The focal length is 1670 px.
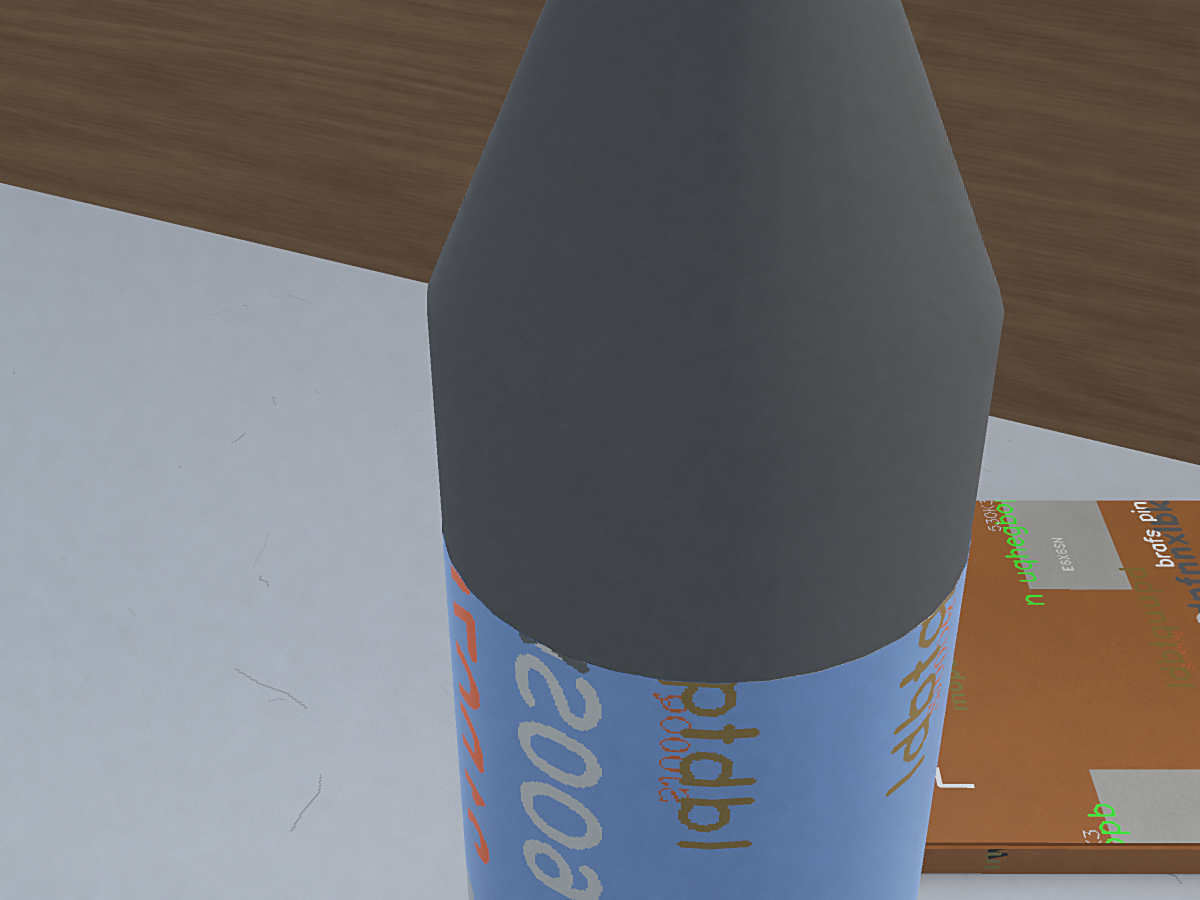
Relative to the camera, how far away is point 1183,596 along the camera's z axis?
0.446 meters

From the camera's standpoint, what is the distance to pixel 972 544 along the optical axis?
0.466m

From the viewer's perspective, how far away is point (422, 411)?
0.541 m

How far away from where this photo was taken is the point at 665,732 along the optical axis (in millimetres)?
215

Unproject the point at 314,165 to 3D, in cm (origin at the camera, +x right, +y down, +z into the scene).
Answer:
(-17.3, -17.2, 100.9)

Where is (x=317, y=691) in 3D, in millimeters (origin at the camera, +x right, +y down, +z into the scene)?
(-73, 62, 430)

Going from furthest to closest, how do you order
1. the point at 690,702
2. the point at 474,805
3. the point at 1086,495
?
the point at 1086,495 → the point at 474,805 → the point at 690,702

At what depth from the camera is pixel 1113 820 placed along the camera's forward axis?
1.245 ft

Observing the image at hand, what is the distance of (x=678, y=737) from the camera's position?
216 millimetres

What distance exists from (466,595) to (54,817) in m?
0.211

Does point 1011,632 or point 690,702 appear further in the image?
point 1011,632

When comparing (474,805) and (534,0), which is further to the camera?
(534,0)

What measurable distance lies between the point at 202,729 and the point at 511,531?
9.24 inches

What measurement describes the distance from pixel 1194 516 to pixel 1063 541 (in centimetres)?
4.2

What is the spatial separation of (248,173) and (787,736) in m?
0.879

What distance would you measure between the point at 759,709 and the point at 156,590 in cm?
29.0

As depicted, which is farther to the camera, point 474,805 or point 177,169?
point 177,169

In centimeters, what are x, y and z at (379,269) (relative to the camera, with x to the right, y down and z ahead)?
(-13.6, -11.2, 102.9)

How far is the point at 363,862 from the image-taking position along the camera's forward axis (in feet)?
1.254

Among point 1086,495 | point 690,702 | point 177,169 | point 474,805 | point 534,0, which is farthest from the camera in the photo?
point 177,169

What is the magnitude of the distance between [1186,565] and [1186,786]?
0.087m

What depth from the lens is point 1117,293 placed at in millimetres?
823

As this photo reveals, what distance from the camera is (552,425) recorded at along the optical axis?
0.196m
